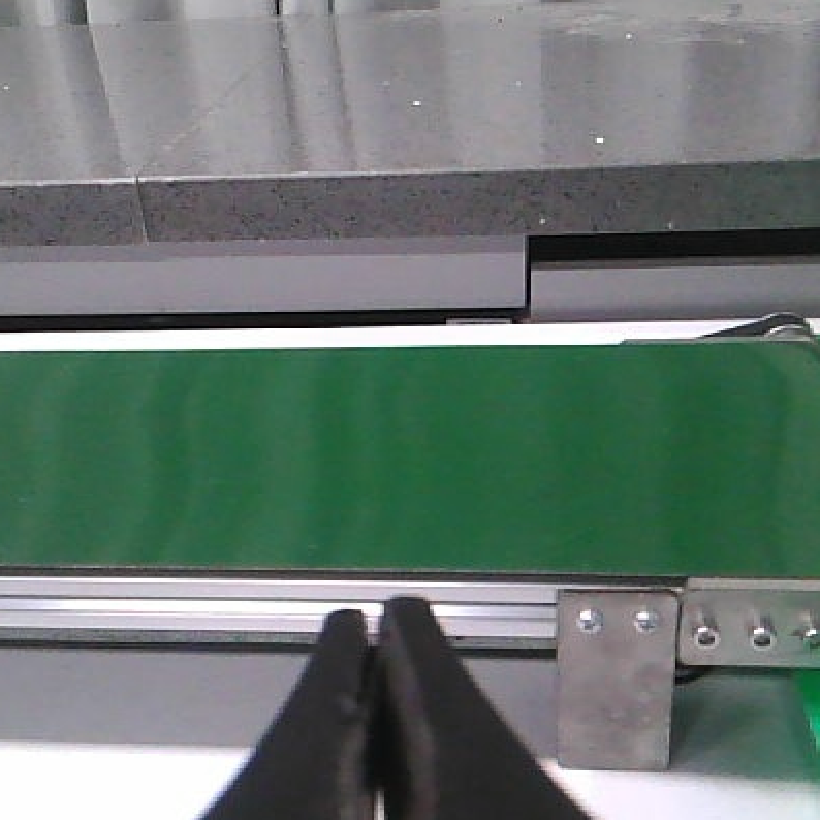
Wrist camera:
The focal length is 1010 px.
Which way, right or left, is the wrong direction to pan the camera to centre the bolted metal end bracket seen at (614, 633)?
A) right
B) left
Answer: B
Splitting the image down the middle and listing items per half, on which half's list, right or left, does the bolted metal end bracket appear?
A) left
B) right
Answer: B
